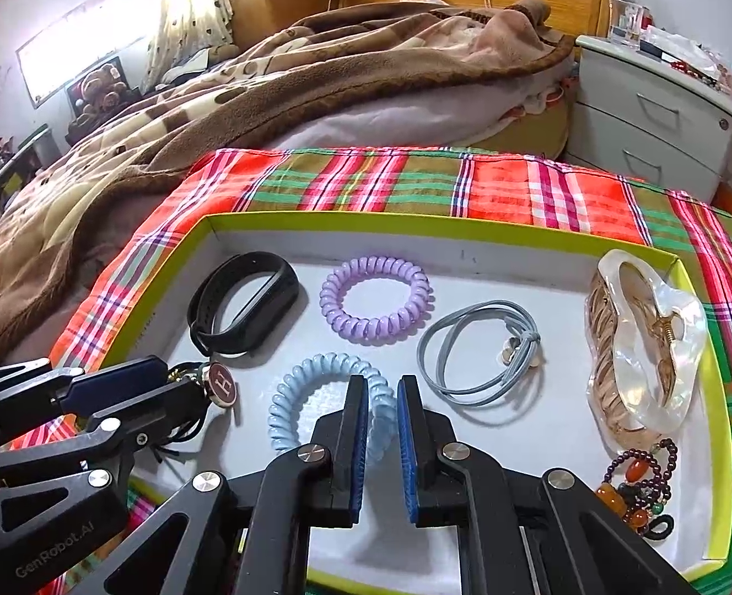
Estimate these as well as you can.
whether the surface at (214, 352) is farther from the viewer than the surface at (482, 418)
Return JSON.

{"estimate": true}

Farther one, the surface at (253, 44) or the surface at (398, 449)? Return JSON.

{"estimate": "surface at (253, 44)"}

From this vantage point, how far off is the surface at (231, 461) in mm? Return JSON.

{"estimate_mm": 126}

